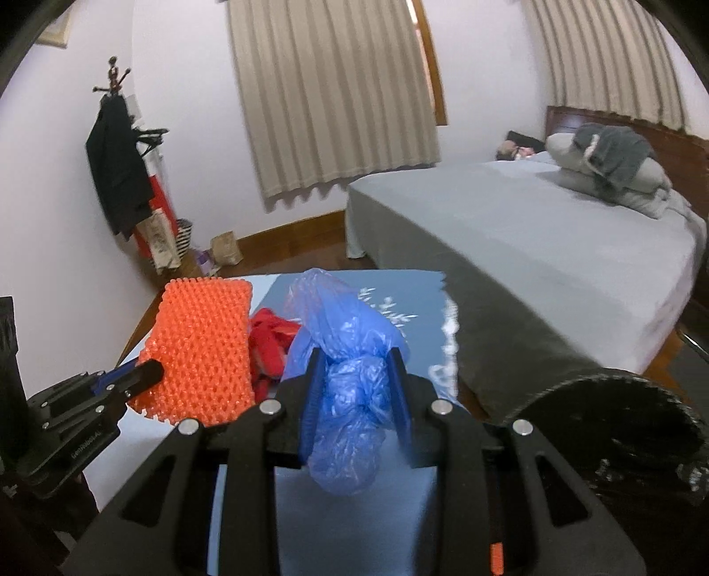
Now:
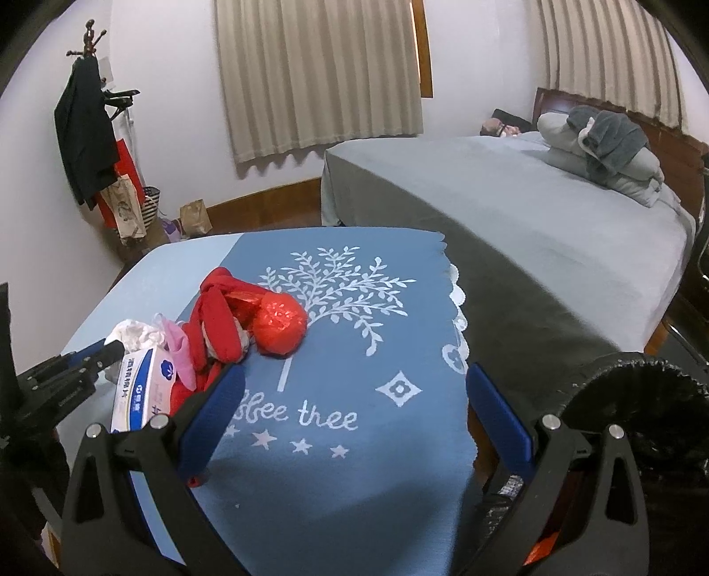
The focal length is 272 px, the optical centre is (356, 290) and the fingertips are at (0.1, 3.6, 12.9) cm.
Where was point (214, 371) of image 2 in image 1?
[264, 386]
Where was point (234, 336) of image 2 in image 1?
[280, 360]
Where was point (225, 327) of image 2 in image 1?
[274, 353]
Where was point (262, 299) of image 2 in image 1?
[297, 333]
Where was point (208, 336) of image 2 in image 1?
[260, 359]
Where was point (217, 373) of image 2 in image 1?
[266, 387]
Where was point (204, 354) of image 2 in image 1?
[257, 372]
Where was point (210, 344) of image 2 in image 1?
[262, 364]
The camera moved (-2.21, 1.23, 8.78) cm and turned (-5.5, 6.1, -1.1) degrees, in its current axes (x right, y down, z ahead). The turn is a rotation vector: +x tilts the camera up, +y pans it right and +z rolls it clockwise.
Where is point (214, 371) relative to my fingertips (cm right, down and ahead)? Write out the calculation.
Match in image 1: (264, 386)
Lens distortion: too large to triangulate
Depth ≈ 20.1 cm
Right of the camera ≈ -12.1 cm
Down from the camera ≈ 6.9 cm
From the fingertips = (right, down, depth) - fingertips = (-12.1, 6.9, 20.1) - (0.1, 3.6, 12.9) = (-12.2, 3.3, 7.2) cm
Is that point where the fingertips would close? no
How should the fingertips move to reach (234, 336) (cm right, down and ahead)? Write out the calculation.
Match in image 1: (280, 360)
Lens distortion: too large to triangulate
Depth ≈ 19.0 cm
Right of the camera ≈ -9.3 cm
Down from the camera ≈ 3.5 cm
From the fingertips = (right, down, depth) - fingertips = (-9.3, 3.5, 19.0) - (0.1, 3.6, 12.9) = (-9.4, -0.1, 6.1) cm
Is that point where the fingertips would close? no
